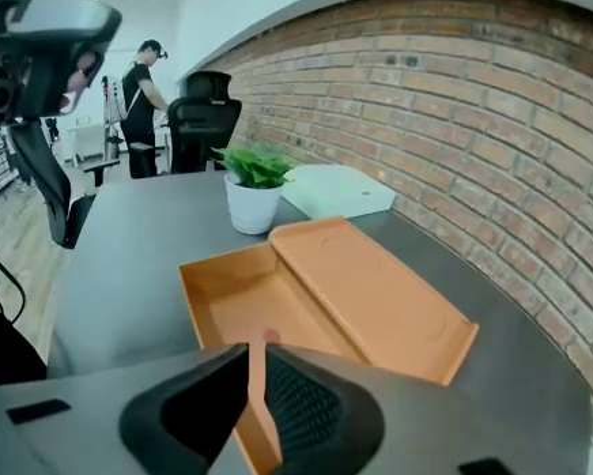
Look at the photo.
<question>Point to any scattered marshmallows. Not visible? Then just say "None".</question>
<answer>None</answer>
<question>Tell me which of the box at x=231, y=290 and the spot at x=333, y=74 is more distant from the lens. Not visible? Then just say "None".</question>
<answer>My answer is the spot at x=333, y=74.</answer>
